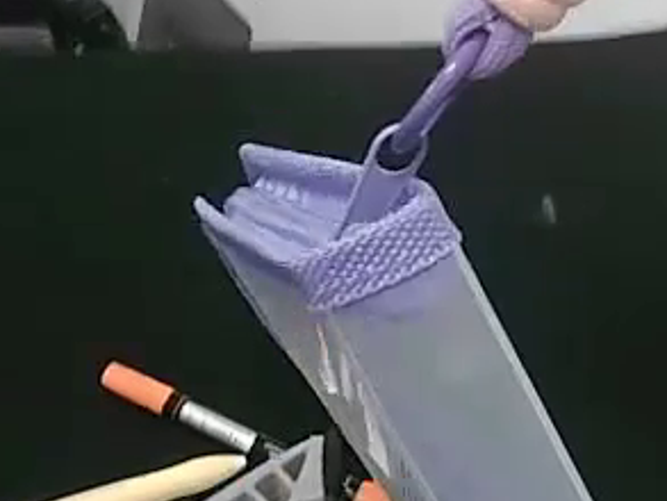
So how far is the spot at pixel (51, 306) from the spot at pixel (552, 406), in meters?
0.212 meters
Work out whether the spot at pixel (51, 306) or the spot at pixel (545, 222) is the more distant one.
the spot at pixel (545, 222)
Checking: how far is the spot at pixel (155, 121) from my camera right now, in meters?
0.558 meters
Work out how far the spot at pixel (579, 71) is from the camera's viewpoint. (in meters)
0.726 meters
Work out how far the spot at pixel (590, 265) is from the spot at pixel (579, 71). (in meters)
0.233 meters
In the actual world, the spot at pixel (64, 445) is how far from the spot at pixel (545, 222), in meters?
0.296 meters
